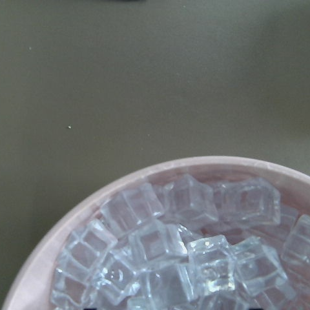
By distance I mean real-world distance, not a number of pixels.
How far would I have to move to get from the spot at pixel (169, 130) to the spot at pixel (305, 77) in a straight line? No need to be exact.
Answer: 5 inches
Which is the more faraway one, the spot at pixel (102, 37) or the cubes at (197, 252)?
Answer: the spot at pixel (102, 37)
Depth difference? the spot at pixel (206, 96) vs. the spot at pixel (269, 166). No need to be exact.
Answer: 4 inches
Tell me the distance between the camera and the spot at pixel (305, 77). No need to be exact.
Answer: 9 inches
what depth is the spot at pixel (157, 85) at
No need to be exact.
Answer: 9 inches
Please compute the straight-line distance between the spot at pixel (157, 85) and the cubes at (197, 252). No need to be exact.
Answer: 5 inches
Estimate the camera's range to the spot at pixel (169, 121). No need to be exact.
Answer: 9 inches
